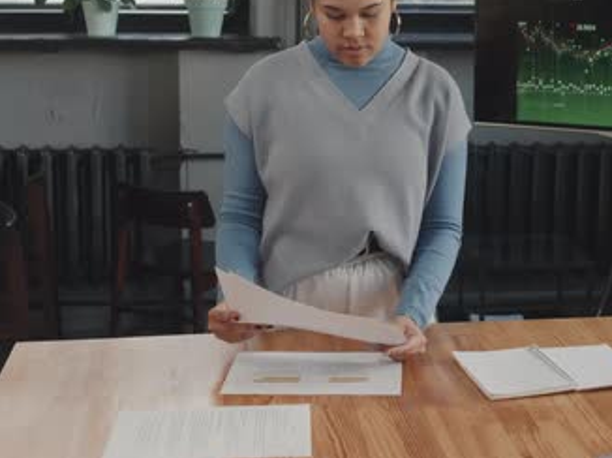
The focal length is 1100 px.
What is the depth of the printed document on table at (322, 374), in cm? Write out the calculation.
Edge pixels: (227, 372), (402, 375)
Physical size ≈ 26.8 cm
Size in pixels = √((402 - 227)² + (375 - 372)²) = 175 px
Depth = focal length · physical size / size in pixels = 1100 · 26.8 / 175 = 168.5 cm
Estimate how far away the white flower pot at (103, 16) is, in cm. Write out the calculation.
Edge pixels: (82, 9), (119, 9)
Physical size ≈ 13.9 cm
Size in pixels = 119 - 82 = 37 px
Depth = focal length · physical size / size in pixels = 1100 · 13.9 / 37 = 413.2 cm
